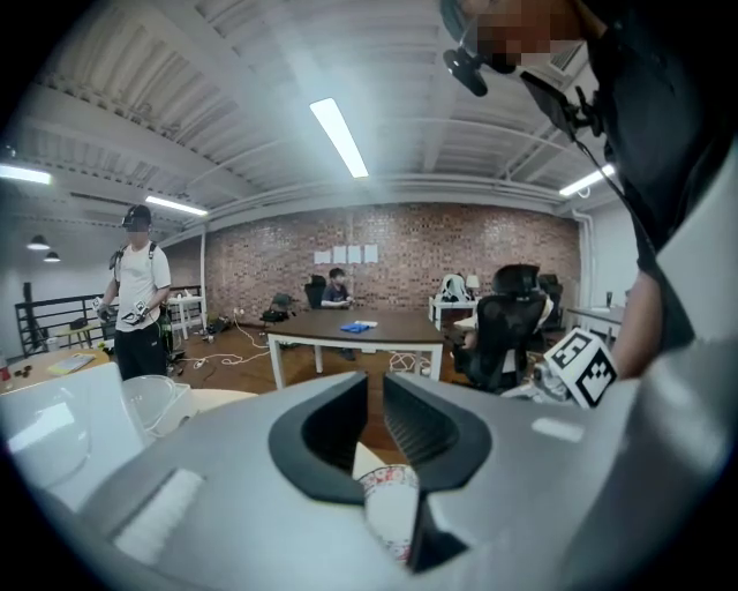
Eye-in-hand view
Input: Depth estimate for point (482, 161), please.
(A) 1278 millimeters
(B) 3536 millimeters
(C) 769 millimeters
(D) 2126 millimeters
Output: D
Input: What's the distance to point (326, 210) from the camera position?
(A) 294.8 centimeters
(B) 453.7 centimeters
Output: A
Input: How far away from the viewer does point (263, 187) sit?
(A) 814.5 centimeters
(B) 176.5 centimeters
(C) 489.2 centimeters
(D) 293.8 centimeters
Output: D
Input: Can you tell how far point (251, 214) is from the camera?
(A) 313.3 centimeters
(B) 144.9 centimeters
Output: A
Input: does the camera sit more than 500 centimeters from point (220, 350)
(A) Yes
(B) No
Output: B
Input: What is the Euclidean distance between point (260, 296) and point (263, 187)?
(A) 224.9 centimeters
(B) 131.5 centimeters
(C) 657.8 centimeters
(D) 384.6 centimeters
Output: A
